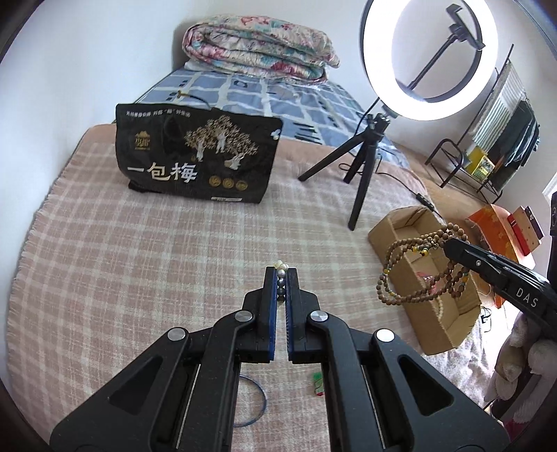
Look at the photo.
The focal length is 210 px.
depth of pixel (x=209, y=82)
~68.9 cm
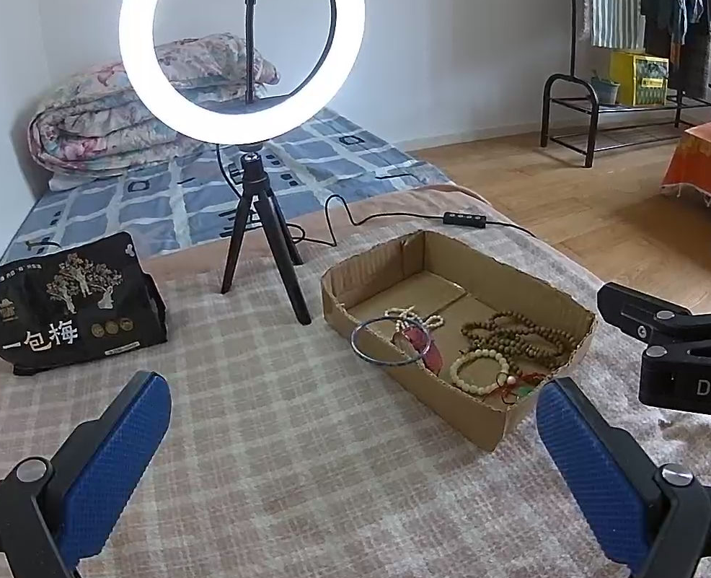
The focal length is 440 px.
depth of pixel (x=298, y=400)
~42.6 cm
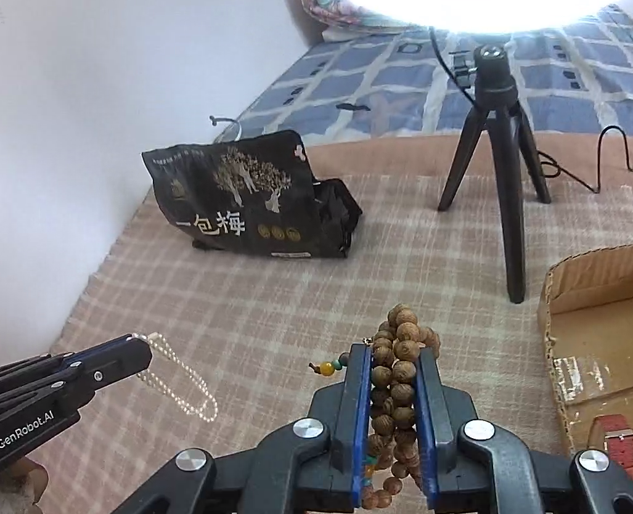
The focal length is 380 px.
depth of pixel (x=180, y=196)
~42.4 cm
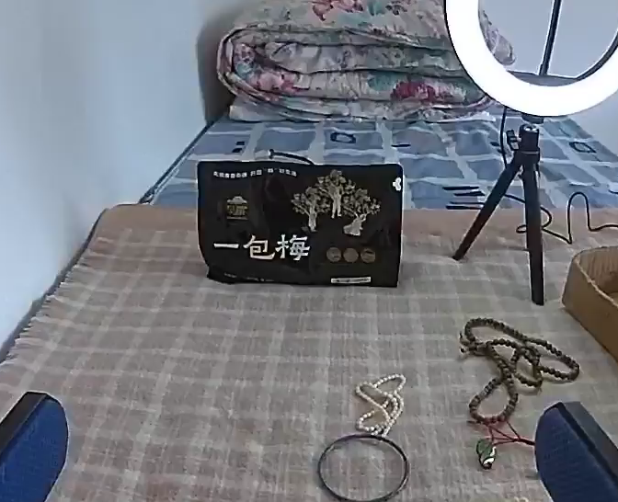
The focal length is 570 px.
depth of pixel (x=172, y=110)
~115.8 cm
